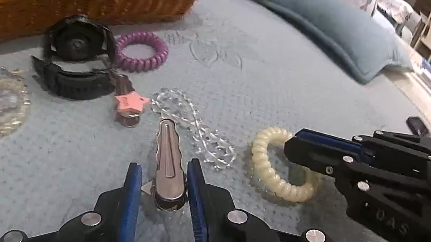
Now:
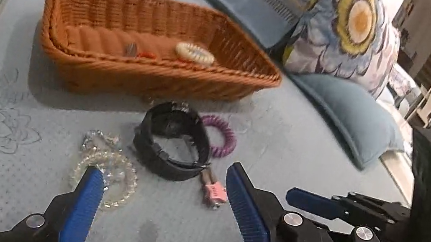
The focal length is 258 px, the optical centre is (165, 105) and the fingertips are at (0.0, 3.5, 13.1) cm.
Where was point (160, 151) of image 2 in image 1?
[51, 65]
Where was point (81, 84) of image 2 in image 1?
out of view
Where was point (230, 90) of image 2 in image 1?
[161, 3]
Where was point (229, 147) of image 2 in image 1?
[159, 57]
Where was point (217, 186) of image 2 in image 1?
[131, 97]
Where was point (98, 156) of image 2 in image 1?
out of view
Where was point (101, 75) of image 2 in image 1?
out of view
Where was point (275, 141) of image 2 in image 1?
[233, 52]
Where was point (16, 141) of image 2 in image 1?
out of view
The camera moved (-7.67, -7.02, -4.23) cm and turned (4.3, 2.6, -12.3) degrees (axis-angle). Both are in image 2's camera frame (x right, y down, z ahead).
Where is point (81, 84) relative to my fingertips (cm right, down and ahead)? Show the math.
Same point in image 1: out of view, so can't triangulate
Estimated depth ≈ 23.6 cm
Right of the camera ≈ -8.1 cm
Down from the camera ≈ -2.0 cm
Offset = (right, down, depth) − fingertips = (-8.1, -2.0, 23.6) − (0.0, 3.5, 13.1) = (-8.1, -5.5, 10.5) cm
Between the fingers? no
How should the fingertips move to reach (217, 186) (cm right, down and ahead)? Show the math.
Same point in image 1: (131, 97)
Lens distortion: small
With the camera's turn undone = (131, 97) rotated by (-4.3, -2.6, 12.3) degrees = (120, 108)
Parallax in x = 120 − 217 = -97 px
Pixels from centre = 120 − 165 = -45 px
Depth = (focal length × move right − pixels from centre × move ahead) / parallax = (258 × (-7.67) − (-45) × (-4.23)) / (-97) = (-1978.86 − 190.35) / (-97) = -2169.21 / (-97) = 22.4 cm
Right of the camera ≈ 4.7 cm
Down from the camera ≈ 7.4 cm
Offset = (right, down, depth) − fingertips = (4.7, 7.4, 22.4) − (0.0, 3.5, 13.1) = (4.7, 3.9, 9.3) cm
Between the fingers? no
